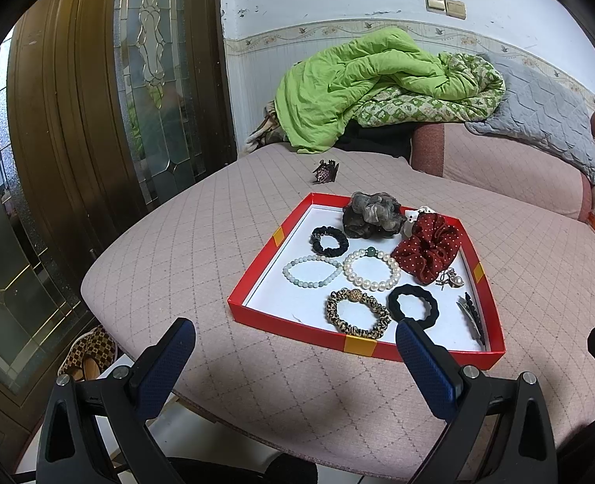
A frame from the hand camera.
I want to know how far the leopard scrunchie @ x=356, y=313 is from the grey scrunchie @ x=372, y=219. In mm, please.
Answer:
Approx. 127 mm.
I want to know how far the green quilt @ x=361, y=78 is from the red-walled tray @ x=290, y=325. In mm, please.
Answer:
Approx. 794 mm.
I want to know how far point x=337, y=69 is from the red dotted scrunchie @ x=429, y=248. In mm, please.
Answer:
Approx. 722 mm.
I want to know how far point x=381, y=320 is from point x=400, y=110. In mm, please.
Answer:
Approx. 681 mm.
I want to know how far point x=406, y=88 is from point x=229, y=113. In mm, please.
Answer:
Approx. 836 mm.
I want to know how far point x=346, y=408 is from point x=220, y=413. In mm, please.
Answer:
Approx. 108 mm.
